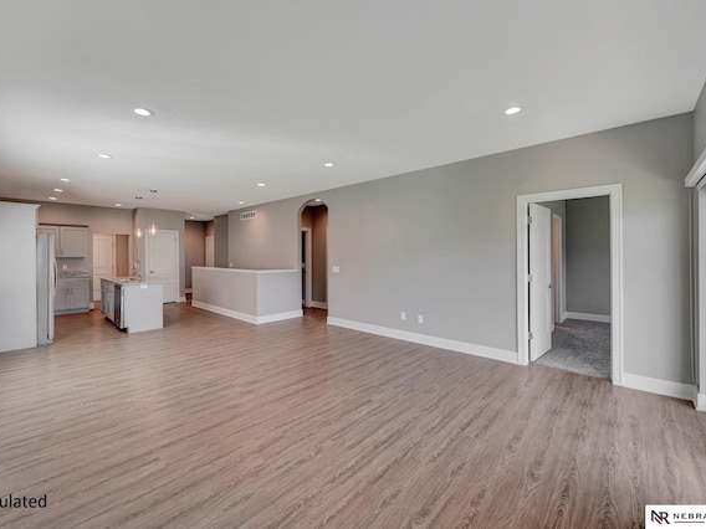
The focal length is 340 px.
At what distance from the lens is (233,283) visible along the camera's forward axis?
756 cm

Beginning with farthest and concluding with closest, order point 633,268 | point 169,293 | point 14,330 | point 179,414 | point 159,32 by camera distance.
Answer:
point 169,293, point 14,330, point 633,268, point 179,414, point 159,32

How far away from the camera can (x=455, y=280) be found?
493cm

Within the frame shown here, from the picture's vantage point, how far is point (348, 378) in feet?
12.5

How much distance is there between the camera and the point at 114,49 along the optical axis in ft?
6.85

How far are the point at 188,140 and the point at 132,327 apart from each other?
3907 mm

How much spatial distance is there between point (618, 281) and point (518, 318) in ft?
3.58

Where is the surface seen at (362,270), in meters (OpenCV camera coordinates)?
(0.15, 0.10, 6.17)

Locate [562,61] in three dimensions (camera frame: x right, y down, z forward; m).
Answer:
(1.40, -1.37, 2.38)

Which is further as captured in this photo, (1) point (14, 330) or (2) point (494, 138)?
(1) point (14, 330)

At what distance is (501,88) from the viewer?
273 centimetres

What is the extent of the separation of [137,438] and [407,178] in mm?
4680

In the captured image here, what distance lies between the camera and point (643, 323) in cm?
355

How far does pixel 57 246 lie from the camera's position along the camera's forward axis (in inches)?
321

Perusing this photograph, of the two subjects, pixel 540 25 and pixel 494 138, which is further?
pixel 494 138

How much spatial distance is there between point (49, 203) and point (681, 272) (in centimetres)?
1151

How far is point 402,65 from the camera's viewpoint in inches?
93.2

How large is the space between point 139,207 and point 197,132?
6589mm

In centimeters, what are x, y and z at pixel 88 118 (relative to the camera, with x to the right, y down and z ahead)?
(-245, -135, 309)

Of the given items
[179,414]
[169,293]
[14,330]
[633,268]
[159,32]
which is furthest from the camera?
[169,293]

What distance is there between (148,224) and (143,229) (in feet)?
0.64

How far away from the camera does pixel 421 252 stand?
208 inches
